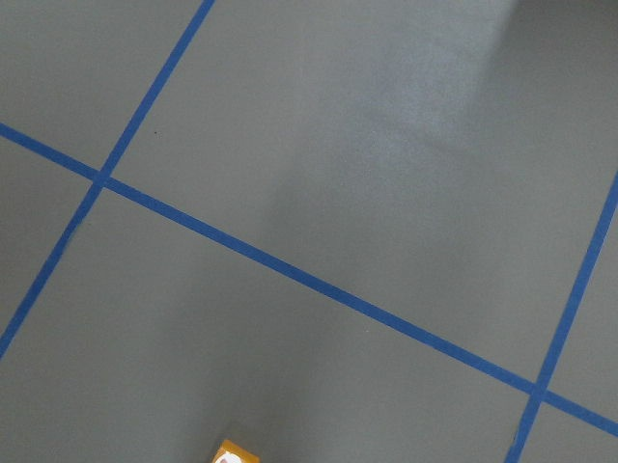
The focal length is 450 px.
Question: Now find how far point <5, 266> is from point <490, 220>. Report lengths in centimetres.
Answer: Approximately 40.5 centimetres

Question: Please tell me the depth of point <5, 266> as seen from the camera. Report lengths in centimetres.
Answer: Approximately 36.7 centimetres

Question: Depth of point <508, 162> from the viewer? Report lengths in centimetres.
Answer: Approximately 38.4 centimetres

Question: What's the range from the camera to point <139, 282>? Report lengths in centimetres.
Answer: Approximately 36.6 centimetres

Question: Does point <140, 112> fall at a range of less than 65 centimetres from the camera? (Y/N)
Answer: Y

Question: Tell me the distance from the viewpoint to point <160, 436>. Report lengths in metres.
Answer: Approximately 0.346 metres

